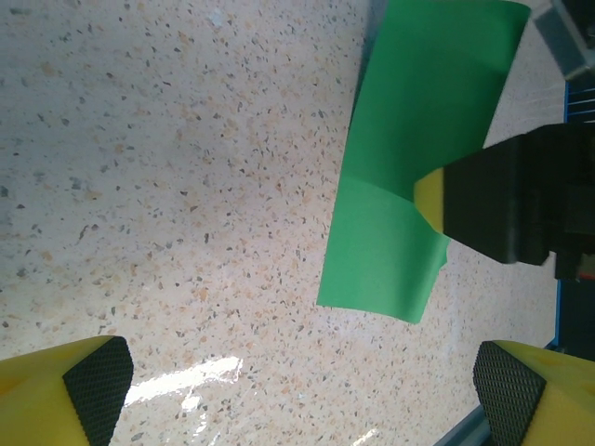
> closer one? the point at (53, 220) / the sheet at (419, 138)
The point at (53, 220) is the nearer one.
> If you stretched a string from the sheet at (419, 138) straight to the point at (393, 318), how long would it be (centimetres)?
The distance is about 12.7 cm.
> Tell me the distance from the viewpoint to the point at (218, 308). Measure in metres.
The depth is 0.163 m.
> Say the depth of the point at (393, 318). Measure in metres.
Approximately 0.262 m.
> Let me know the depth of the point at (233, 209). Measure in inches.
Estimated at 6.6 in.
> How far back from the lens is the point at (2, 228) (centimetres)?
11.0 cm from the camera.
